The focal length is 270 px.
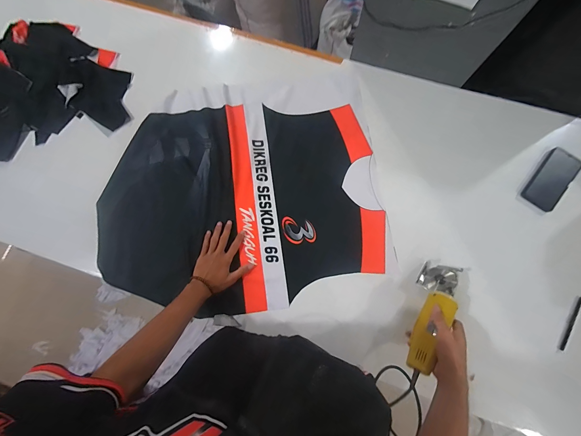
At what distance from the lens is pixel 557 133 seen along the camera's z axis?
71.2 cm

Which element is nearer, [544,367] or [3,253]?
[544,367]

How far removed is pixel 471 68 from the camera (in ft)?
2.234

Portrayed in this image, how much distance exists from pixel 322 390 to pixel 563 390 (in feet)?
2.217

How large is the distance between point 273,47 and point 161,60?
18.48 inches

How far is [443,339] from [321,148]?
52.0 centimetres

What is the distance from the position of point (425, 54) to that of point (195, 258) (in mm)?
773

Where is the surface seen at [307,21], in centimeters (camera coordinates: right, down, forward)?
(8.8, -104.0, 143.0)

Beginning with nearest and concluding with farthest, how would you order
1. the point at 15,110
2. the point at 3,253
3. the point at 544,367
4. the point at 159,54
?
the point at 544,367
the point at 15,110
the point at 159,54
the point at 3,253

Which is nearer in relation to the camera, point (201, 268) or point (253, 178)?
point (201, 268)

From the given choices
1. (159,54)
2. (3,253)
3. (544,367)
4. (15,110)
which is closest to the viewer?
(544,367)

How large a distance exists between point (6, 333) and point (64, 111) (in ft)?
5.057

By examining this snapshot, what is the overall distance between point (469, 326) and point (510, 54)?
710 mm

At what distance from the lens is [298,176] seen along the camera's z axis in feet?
2.375

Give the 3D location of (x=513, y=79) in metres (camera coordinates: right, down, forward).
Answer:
(0.589, -0.363, 0.719)

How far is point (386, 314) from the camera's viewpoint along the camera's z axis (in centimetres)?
64.3

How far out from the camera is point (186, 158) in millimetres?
725

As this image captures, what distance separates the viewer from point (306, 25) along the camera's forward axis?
144.7 cm

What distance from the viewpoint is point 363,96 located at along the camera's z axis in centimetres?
73.7

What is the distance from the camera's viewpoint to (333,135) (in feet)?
2.410

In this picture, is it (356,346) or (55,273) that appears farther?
(55,273)

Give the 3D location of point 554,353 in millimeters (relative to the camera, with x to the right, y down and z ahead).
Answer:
(610, 314, 626)

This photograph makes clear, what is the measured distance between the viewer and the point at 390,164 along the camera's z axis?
0.715m
